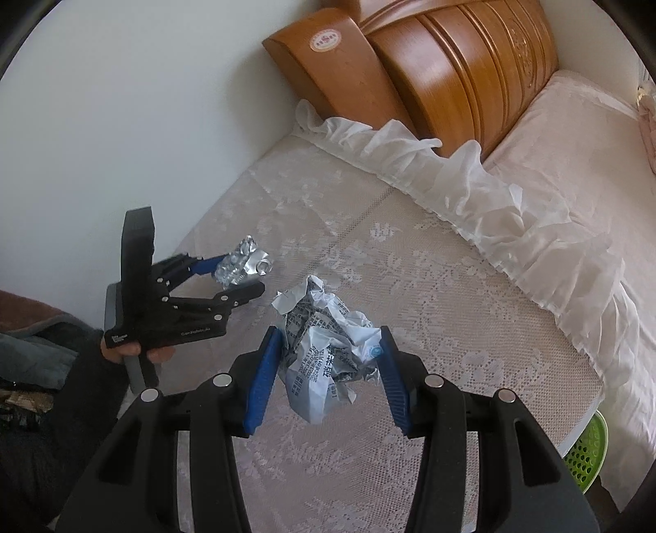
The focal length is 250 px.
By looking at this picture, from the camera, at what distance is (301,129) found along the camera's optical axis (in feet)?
1.358

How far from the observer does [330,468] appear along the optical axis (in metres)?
0.168

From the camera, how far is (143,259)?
157mm

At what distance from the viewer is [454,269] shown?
0.199 metres

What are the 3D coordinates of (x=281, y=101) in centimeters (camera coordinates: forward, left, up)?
(39.6, 8.7, 31.8)

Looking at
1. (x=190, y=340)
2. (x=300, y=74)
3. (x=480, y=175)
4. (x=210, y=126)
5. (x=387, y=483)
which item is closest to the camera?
(x=387, y=483)

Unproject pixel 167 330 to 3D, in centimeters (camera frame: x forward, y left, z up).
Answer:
(17.7, 13.3, -5.0)

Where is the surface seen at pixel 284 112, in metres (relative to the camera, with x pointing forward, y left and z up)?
(0.413, 0.081, 0.301)

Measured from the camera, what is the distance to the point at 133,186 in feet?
1.117

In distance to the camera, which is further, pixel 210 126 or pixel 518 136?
pixel 518 136

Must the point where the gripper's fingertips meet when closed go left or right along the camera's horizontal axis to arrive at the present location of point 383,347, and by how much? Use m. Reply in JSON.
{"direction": "right", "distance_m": 0.023}

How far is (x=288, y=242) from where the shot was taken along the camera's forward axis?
300 millimetres

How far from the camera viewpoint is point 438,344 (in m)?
0.181

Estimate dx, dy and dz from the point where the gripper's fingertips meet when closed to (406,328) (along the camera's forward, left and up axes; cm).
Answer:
(6.9, -6.4, -1.1)

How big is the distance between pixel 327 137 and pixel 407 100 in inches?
7.16

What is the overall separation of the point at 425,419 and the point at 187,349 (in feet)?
1.116

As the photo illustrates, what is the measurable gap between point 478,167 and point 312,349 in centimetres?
24.6

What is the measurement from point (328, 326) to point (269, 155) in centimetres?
42.1

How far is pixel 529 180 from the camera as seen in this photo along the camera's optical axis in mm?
476

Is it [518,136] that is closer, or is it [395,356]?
[395,356]

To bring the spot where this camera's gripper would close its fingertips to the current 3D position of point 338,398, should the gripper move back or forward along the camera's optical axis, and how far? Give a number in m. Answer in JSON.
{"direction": "back", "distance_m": 0.020}

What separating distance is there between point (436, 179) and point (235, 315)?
0.275 meters

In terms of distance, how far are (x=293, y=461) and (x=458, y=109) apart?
0.636m

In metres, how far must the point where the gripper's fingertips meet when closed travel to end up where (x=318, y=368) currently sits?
0.037

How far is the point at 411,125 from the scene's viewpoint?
417 millimetres

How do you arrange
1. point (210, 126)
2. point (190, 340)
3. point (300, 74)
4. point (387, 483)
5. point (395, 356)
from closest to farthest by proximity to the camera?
1. point (395, 356)
2. point (387, 483)
3. point (190, 340)
4. point (300, 74)
5. point (210, 126)

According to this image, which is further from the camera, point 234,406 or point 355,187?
point 355,187
